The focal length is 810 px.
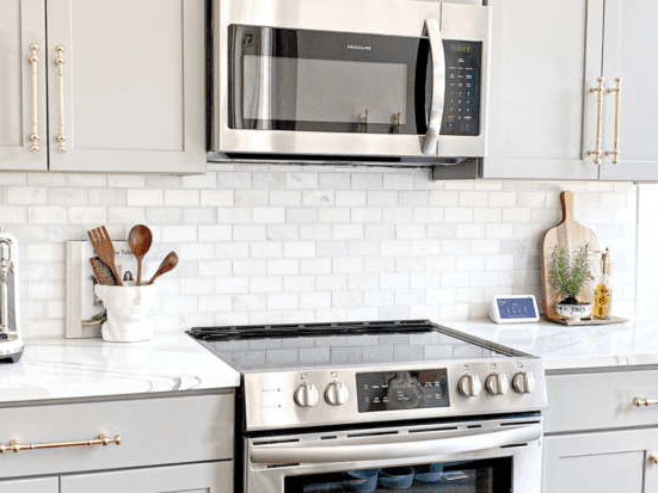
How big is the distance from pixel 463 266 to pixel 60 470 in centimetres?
157

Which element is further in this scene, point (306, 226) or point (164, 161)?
point (306, 226)

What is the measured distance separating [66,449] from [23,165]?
75cm

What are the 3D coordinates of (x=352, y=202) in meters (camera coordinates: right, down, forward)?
(0.08, -0.15, 2.76)

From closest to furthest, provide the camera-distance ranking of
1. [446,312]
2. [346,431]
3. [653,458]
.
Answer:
[346,431]
[653,458]
[446,312]

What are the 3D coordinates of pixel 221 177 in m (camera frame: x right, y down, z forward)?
(-0.35, -0.22, 2.60)

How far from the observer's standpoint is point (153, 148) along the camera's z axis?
7.25 feet

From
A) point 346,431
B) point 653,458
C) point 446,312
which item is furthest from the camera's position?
point 446,312

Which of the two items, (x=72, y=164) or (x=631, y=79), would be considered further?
(x=631, y=79)

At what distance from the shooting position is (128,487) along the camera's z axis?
6.25 feet

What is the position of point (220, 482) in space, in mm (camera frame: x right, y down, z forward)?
(-266, 578, 1977)

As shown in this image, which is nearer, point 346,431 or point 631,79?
point 346,431

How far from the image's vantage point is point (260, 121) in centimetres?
223

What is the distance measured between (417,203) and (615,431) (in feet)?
3.22

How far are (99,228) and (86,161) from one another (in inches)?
13.5

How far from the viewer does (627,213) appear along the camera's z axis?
3.06 metres

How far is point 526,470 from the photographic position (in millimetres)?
2200

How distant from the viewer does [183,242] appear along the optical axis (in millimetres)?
2581

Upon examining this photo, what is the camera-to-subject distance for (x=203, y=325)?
2619 millimetres

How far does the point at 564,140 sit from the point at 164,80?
4.12ft

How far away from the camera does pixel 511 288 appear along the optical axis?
294 cm

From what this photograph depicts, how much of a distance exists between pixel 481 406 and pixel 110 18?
4.67ft

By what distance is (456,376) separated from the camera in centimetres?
212
